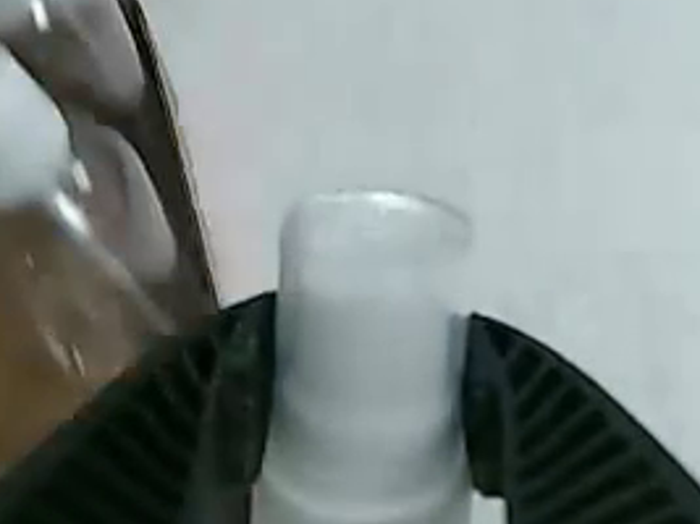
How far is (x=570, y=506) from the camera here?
104 mm

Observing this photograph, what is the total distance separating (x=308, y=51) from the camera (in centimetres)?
35.4

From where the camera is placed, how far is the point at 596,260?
0.315 meters

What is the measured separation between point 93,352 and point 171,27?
104mm

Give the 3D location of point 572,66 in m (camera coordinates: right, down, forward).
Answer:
(0.065, -0.057, 0.339)

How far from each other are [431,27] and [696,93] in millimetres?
81

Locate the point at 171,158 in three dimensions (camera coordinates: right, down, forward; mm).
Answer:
(-49, -29, 329)

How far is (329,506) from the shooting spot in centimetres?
13.4

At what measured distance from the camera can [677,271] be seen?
1.022 ft

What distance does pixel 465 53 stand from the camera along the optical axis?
1.141ft

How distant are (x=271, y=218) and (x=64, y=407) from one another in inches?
2.92

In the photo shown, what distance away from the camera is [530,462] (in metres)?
0.110

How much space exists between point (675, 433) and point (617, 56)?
11.2 centimetres

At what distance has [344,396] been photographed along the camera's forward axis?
0.130m

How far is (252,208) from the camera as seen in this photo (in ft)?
1.094

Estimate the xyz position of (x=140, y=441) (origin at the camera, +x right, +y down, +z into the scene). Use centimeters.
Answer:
(-1.9, 1.6, 11.1)
